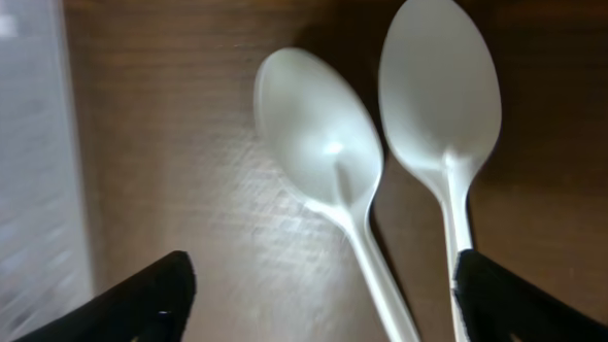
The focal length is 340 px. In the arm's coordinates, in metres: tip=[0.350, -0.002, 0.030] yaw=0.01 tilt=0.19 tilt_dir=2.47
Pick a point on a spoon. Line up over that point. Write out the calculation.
Spoon: at (315, 127)
Where the gripper would land: (334, 211)
Error right in the image ≈ -0.008 m
Error up in the image ≈ 0.033 m
Image right, in the arm's axes = (cos(yaw), sin(yaw)) = (cos(0.01), sin(0.01)) = (1.000, 0.010)
Image up, in the arm's axes = (-sin(yaw), cos(yaw)) = (-0.010, 1.000)
Move = error right · image right + error up · image up = -0.008 · (1.000, 0.010) + 0.033 · (-0.010, 1.000) = (-0.008, 0.033) m
Goal = tip + move = (0.350, -0.002) + (-0.008, 0.033) = (0.342, 0.031) m
Distance to move = √((-0.008)² + 0.033²) = 0.034 m
Already lined up (within 0.02 m)? 0.034 ≥ 0.02, so no
